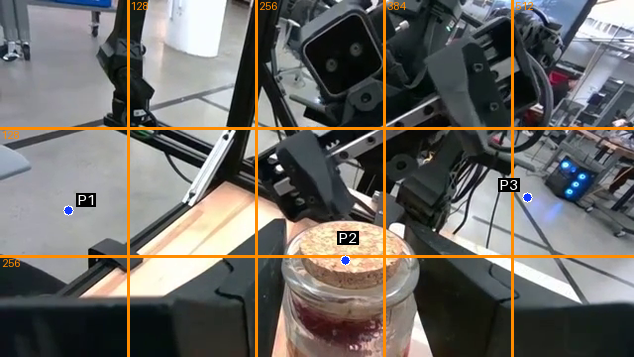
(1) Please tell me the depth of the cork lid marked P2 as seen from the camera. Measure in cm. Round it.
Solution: ~8 centimetres
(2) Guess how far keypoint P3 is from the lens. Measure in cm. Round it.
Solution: ~400 centimetres
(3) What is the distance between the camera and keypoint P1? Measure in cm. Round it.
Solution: ~154 centimetres
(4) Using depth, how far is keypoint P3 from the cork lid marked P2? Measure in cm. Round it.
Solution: ~472 centimetres
